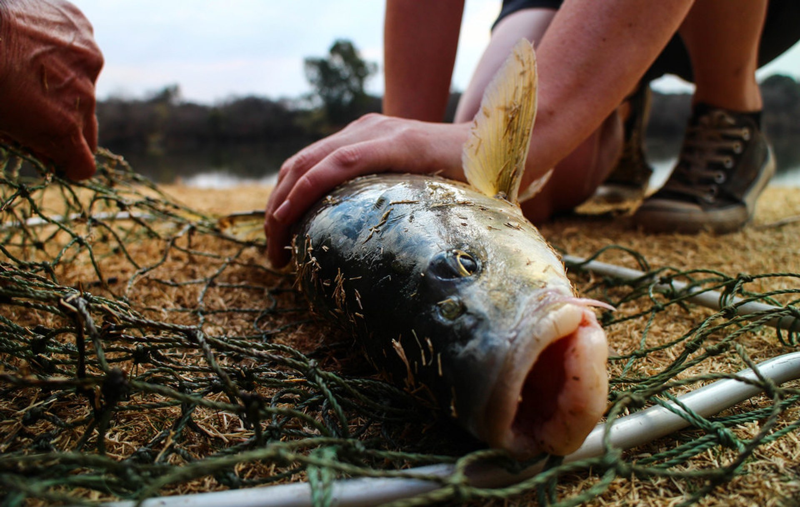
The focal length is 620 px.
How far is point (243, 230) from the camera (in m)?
0.63
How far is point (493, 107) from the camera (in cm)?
41.6
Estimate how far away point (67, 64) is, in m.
0.49
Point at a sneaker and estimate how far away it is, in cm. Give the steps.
Pixel: (712, 176)
Endpoints: (667, 230), (757, 120)
Apparent span = √((757 - 667)² + (230 - 120)²) = 142 px
Physical span ≈ 17.0 cm
Depth = focal length × physical span / apparent span = 620 × 17.0 / 142 = 74.2 cm
